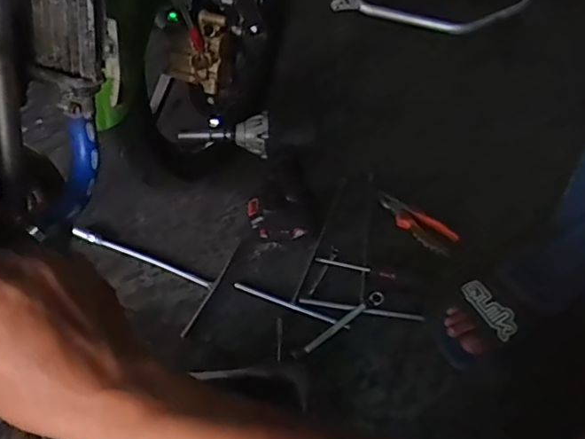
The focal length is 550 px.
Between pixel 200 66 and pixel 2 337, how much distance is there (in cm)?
53.0

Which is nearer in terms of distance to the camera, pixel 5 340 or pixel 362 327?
pixel 5 340

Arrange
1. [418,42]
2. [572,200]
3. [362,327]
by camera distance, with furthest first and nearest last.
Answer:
[418,42] > [362,327] > [572,200]

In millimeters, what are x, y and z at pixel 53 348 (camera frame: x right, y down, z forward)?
(-117, 64, 265)

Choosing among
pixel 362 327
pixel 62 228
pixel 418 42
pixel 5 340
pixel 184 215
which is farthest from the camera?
pixel 418 42

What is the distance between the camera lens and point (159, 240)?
0.924 metres

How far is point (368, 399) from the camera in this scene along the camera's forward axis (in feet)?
2.545

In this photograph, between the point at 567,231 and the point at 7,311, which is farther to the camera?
the point at 567,231

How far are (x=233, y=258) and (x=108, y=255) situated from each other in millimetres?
207

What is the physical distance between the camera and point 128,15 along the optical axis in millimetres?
653

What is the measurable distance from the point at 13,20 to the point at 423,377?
66.2 cm

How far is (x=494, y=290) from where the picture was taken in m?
0.829

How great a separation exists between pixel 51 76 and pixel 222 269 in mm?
476

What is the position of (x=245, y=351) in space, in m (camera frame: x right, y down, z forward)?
(-0.070, 0.193, 0.805)

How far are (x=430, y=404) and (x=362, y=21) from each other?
872mm

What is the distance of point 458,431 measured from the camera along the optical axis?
738mm

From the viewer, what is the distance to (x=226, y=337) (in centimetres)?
82.5

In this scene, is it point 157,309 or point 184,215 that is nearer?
point 157,309

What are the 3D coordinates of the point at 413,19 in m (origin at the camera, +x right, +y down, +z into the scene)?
(0.266, -0.442, 1.234)

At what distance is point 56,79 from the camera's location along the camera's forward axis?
47.0cm

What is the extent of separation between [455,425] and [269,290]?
0.322 metres

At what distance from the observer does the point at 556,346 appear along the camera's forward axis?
2.876ft

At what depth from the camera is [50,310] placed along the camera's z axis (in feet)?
0.906
